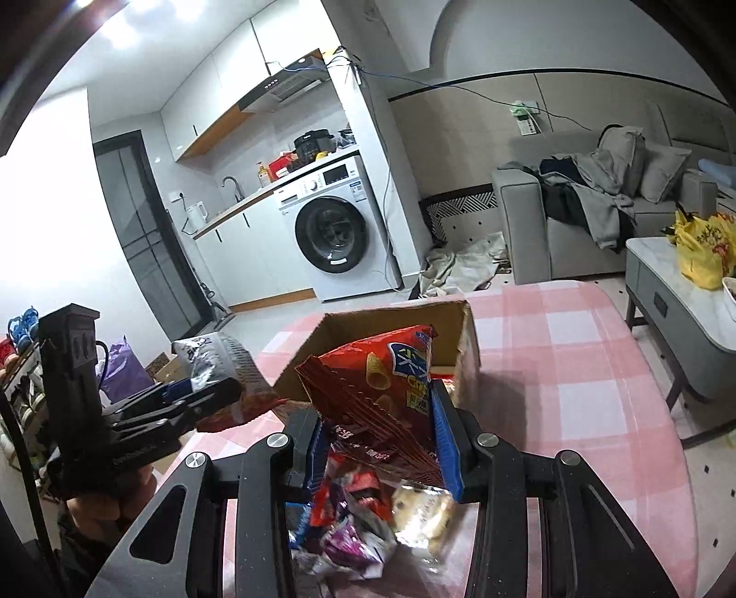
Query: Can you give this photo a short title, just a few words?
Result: Gripper sorting snacks at home
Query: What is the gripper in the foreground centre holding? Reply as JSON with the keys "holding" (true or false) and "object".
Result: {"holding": true, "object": "red snack bag"}
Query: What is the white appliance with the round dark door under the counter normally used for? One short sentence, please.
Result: It is used for washing clothes.
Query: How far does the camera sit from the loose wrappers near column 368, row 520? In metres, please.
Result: About 0.2 m.
